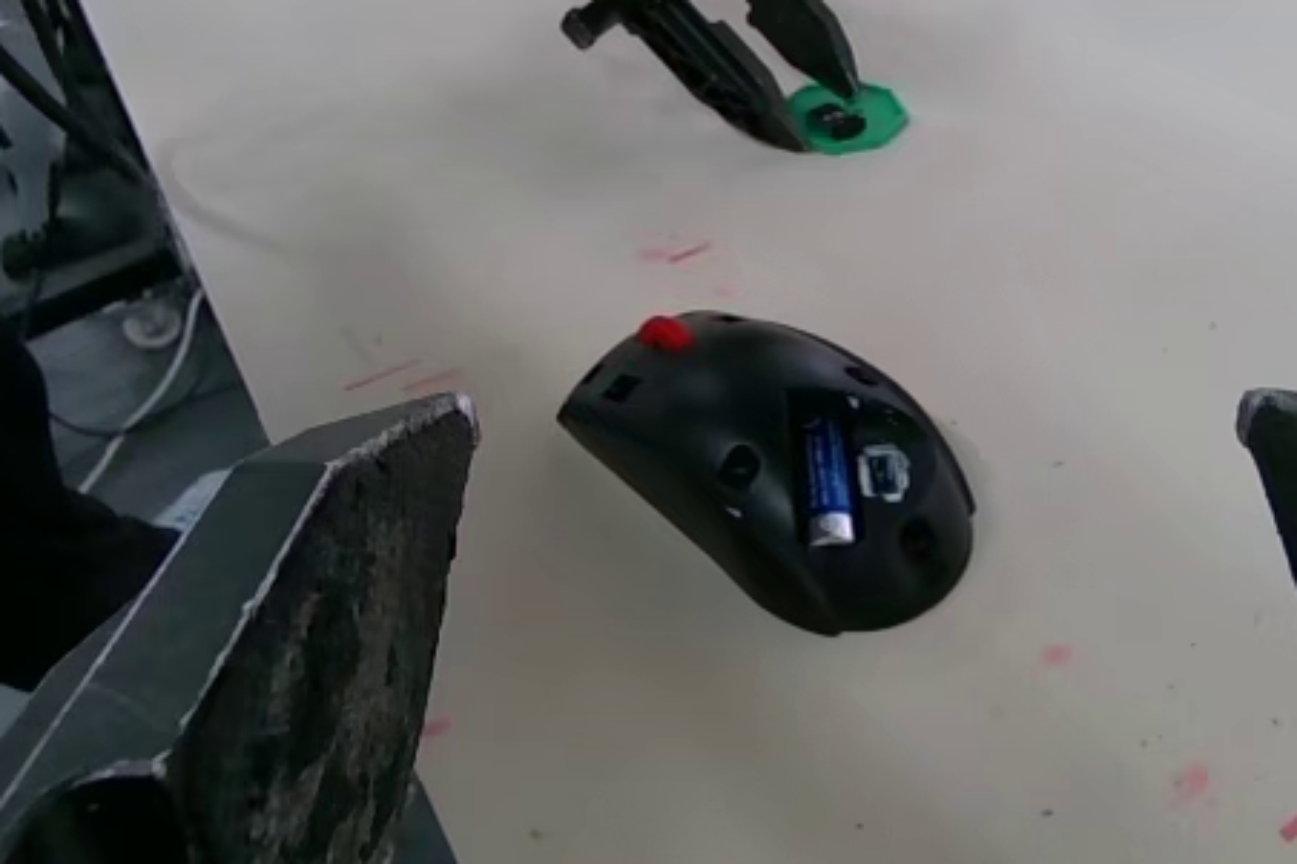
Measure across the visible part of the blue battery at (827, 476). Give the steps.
True size ≈ 2.9 cm
Endpoints: (824, 417), (831, 543)
Size in pixels = √((831 − 824)² + (543 − 417)²) = 126 px
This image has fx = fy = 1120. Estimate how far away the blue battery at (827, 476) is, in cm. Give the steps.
Depth = focal length × true size / size in pixels = 1120 × 2.9 / 126 = 25.8 cm
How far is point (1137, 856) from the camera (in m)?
0.201
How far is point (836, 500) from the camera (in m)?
0.243
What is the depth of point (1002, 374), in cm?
30.3
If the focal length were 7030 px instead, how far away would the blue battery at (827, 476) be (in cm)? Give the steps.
Depth = focal length × true size / size in pixels = 7030 × 2.9 / 126 = 161.8 cm
